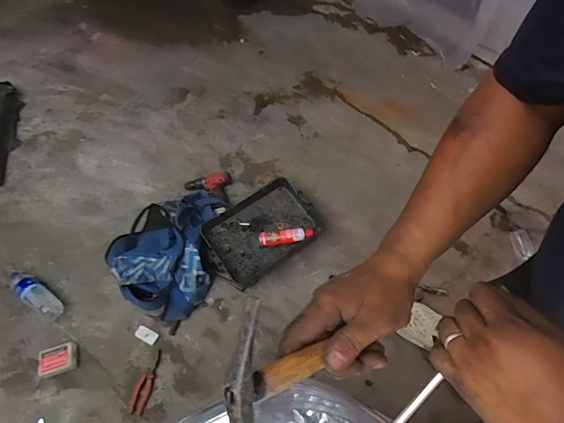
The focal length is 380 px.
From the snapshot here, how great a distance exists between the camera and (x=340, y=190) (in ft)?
4.937

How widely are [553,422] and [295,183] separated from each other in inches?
50.52

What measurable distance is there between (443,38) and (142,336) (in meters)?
1.791

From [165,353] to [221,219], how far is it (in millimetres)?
496

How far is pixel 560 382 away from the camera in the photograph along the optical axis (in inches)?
10.44

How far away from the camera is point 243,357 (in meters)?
0.279

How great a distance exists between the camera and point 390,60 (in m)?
1.845

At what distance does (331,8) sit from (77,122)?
1.398 m

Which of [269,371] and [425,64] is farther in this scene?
[425,64]

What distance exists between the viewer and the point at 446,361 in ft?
1.087

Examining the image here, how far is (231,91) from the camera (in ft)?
5.827

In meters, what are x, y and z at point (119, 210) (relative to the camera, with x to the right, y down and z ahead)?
(-0.653, -0.005, 1.594)

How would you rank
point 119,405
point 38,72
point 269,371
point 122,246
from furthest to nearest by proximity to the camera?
point 38,72, point 122,246, point 119,405, point 269,371

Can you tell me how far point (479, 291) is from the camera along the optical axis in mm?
331

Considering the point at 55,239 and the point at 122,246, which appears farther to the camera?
the point at 55,239

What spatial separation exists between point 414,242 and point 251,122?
4.700ft

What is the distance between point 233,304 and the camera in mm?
1350

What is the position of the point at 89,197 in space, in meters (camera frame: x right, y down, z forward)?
(-0.789, -0.059, 1.638)

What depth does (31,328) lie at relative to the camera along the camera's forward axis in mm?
1408

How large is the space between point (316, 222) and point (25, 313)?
1.082 m

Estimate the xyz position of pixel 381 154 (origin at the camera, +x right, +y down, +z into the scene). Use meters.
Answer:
(0.428, -0.243, 1.582)

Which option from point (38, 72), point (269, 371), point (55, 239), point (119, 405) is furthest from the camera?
point (38, 72)

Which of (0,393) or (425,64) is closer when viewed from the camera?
(0,393)
